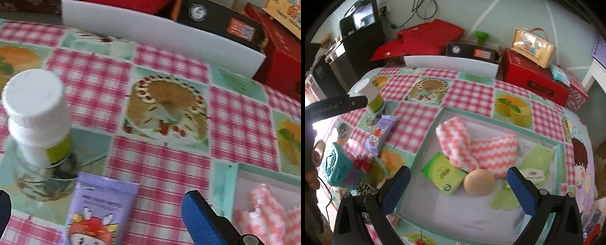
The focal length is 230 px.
Compare the depth of the table at <156, 142> and the purple wipes packet at <95, 229>; which is closer to the camera?
The purple wipes packet.
Checking: how far is the table at <156, 142> from the purple wipes packet at <95, 229>?
5.0 inches.
The point at <208, 37> closer than 8.8 inches to the lens? Yes or no?
No.
What is the distance between the camera and the point at <93, 139>?
10.3 inches.
